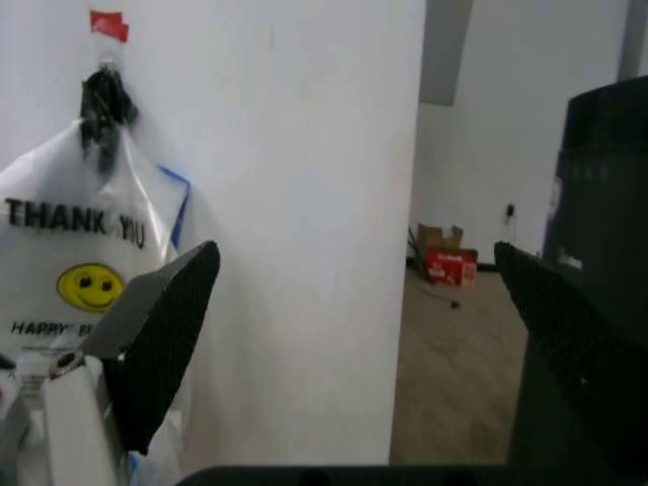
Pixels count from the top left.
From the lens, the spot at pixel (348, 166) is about 55.4 centimeters away.
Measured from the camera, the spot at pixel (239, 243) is 56.5 centimeters away.
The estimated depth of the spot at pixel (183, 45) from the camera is 52.2 centimeters.
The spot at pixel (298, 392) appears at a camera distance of 60.5 centimeters.
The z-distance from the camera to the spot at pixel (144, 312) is 8.1 centimeters.
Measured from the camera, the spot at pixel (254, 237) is 56.5 centimeters away.
